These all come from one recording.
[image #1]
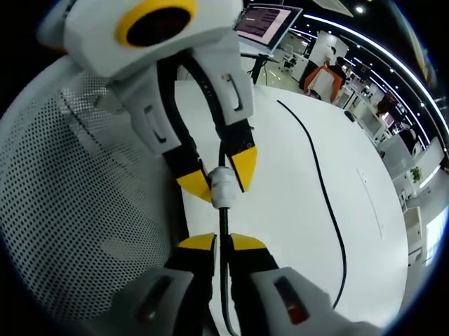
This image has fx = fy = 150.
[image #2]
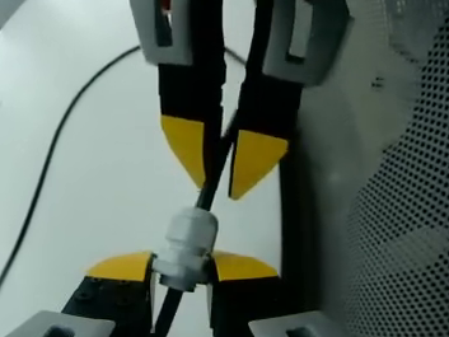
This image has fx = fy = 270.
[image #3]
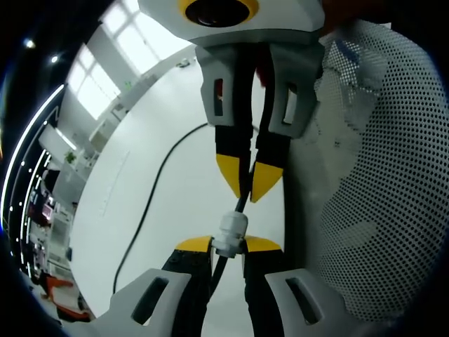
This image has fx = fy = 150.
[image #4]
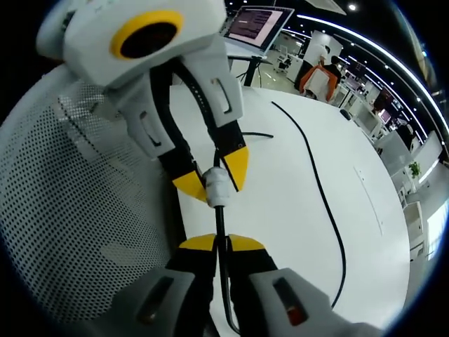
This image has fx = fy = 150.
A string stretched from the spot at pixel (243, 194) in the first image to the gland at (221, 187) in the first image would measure 14.4cm.
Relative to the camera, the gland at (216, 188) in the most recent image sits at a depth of 11.4cm.
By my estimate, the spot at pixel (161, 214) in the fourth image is 21.5cm from the camera.
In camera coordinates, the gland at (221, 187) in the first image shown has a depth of 11.3cm.
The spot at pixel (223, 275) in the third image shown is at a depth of 18.0cm.
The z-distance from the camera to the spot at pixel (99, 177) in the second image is 28.1cm.
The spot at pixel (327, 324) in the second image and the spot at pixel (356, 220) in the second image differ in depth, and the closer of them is the spot at pixel (327, 324) in the second image.
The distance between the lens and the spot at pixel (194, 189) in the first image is 11.9cm.
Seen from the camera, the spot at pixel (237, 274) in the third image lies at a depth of 17.5cm.
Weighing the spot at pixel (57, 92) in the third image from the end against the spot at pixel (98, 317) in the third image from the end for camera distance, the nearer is the spot at pixel (98, 317) in the third image from the end.
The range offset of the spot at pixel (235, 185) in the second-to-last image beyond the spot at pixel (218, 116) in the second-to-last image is 2.2cm.
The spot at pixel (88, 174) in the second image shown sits 28.6cm from the camera.
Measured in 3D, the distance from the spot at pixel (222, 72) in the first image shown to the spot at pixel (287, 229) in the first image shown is 25.0cm.
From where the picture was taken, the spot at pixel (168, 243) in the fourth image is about 19.3cm away.
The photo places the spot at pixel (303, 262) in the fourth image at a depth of 19.9cm.
